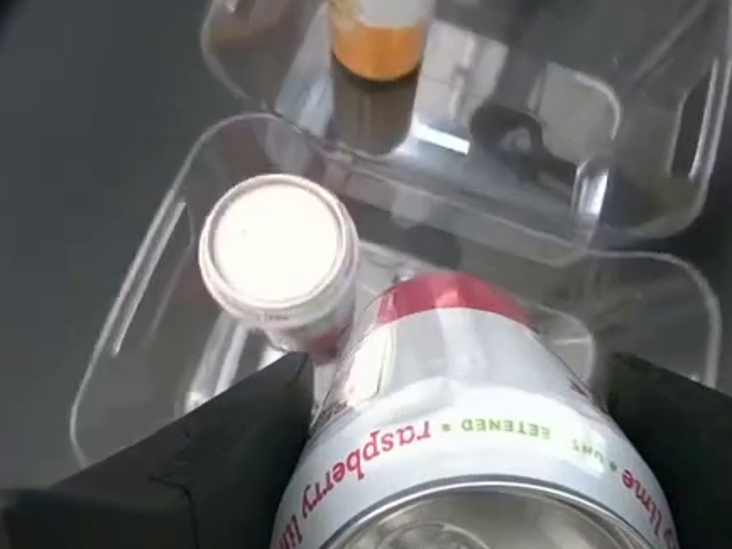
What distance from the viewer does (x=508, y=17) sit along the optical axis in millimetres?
406

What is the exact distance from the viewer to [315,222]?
0.731 feet

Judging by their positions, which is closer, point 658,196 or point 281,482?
point 281,482

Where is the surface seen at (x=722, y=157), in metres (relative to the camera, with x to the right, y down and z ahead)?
(0.268, -0.088, 0.385)

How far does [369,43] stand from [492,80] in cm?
9.9

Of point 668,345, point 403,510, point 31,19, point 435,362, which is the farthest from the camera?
point 31,19

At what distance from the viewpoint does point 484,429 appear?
6.8cm

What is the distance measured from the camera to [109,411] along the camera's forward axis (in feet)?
1.09

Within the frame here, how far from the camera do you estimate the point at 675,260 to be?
1.186 ft

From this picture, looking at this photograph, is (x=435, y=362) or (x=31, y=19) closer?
(x=435, y=362)

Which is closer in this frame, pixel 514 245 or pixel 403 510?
pixel 403 510

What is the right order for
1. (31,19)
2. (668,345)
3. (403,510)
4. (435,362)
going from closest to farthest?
(403,510) → (435,362) → (668,345) → (31,19)

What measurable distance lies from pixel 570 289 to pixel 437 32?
0.691ft

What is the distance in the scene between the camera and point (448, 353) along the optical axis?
0.285 feet

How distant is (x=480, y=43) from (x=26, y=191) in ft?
1.05

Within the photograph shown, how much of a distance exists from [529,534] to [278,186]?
0.594 ft

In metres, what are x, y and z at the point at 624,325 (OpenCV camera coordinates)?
(0.174, 0.034, 0.351)

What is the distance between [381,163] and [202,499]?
1.081ft

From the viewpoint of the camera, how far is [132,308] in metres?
0.34

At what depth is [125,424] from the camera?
0.33 meters

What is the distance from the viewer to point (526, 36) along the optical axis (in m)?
0.40

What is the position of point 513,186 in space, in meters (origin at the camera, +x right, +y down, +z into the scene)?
(0.102, -0.061, 0.372)

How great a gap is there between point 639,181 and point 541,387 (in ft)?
1.16
